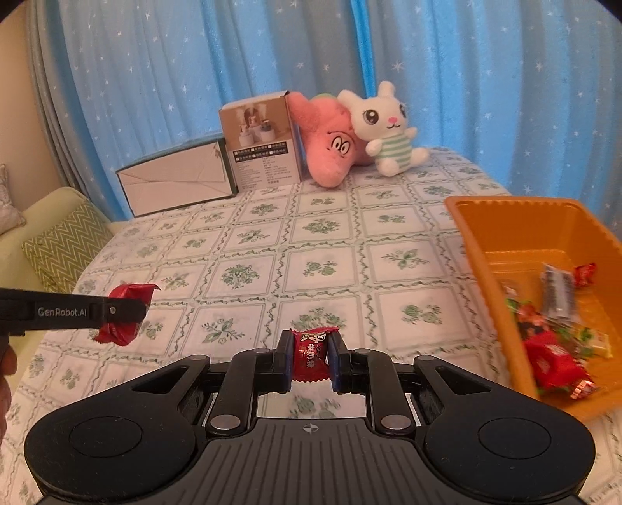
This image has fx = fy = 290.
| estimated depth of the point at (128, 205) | 58.8 cm |
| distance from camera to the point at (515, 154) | 64.2 cm |
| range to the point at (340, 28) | 51.5 cm |
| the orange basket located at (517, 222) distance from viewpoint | 29.0 cm |
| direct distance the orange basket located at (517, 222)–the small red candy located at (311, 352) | 31.7 cm |
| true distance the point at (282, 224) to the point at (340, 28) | 52.4 cm |
